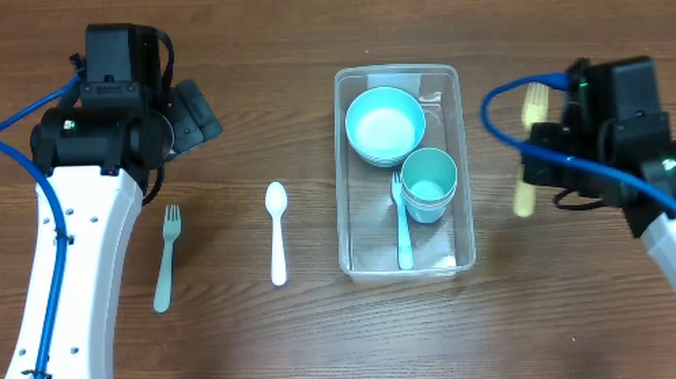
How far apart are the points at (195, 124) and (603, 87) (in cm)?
40.8
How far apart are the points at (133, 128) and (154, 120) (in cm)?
3.1
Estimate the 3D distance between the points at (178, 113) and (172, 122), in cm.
1.2
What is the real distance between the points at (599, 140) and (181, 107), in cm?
42.3
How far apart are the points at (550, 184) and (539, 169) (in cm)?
2.1
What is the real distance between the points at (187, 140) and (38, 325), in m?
0.289
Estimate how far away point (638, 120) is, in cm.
52.7
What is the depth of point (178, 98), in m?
0.653
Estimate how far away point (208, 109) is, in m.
0.679
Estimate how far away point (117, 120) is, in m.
0.474
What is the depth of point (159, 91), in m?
0.565
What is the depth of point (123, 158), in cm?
46.2
